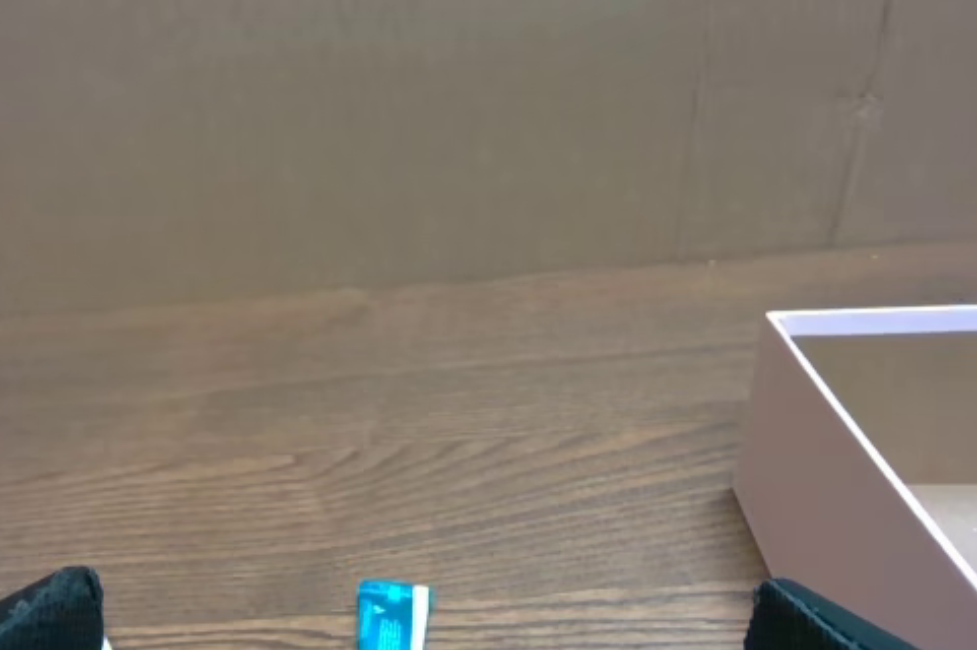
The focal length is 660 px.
1. How far do the fingertips need to slide left or right to match up with the box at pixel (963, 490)?
A. 0.270 meters left
B. 0.270 meters right
B
2. What is the projected distance from the fingertips to the box along the approach direction?
A. 0.381 meters
B. 0.726 meters
C. 0.199 meters
D. 0.105 meters
C
